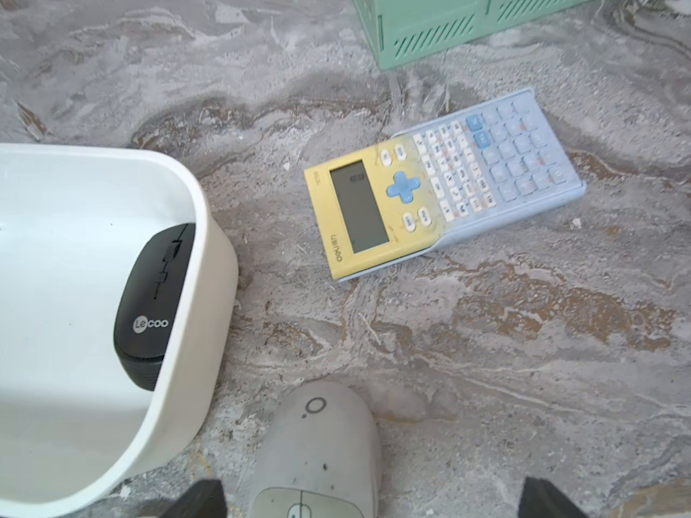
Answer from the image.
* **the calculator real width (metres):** 0.083
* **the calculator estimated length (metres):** 0.163
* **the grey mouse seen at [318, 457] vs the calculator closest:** grey mouse
